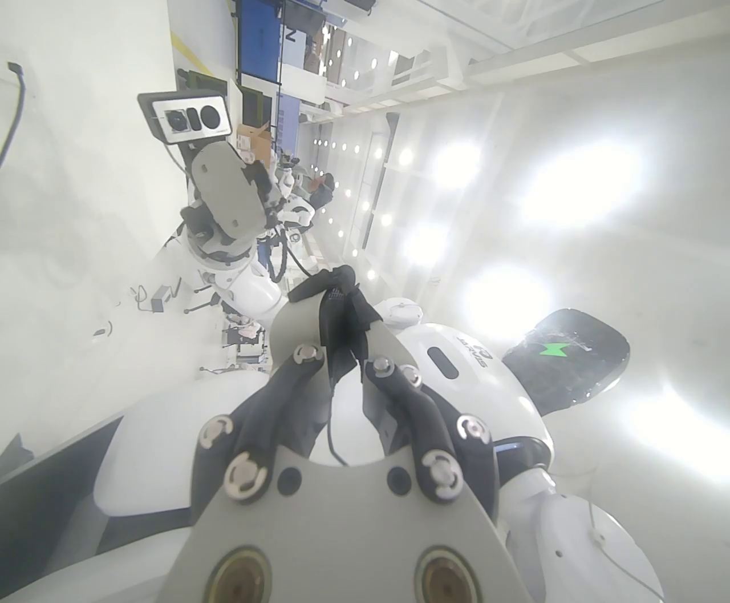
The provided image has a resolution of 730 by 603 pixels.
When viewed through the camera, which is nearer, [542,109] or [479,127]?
[542,109]

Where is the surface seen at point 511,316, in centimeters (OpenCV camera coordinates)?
(244.3, 25.4, 387.9)

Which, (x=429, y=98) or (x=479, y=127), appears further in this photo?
(x=429, y=98)

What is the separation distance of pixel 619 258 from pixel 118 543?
415.7 cm

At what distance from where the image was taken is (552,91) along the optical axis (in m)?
3.408

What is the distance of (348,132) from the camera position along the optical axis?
6799mm

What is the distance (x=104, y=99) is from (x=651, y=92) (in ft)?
14.788

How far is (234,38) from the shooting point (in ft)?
13.694

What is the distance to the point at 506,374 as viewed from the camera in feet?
1.409

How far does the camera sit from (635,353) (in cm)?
267.1

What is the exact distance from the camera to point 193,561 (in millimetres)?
46

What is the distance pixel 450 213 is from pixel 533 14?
8.703 ft

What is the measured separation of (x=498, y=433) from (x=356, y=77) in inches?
302.05

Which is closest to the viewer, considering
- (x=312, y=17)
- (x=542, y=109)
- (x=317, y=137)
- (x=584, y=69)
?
(x=584, y=69)

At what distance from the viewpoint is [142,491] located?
27.2 centimetres

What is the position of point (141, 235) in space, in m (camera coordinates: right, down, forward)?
(-0.339, -0.103, 0.411)

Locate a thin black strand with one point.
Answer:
(330,441)

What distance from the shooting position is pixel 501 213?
3989 mm
